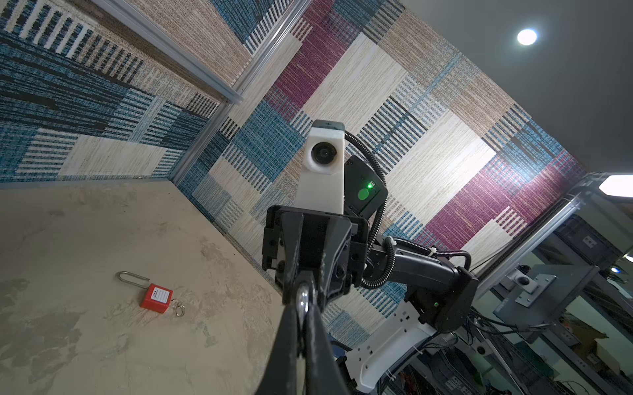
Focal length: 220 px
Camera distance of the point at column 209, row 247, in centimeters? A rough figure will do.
69 cm
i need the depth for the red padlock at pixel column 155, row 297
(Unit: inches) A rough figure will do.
17 in
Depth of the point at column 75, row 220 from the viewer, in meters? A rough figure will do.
0.45 m
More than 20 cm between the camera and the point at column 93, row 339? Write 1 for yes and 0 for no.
1
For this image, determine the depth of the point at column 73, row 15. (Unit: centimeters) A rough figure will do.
36 cm
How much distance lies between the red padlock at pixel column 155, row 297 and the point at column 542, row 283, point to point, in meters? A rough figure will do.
1.02 m
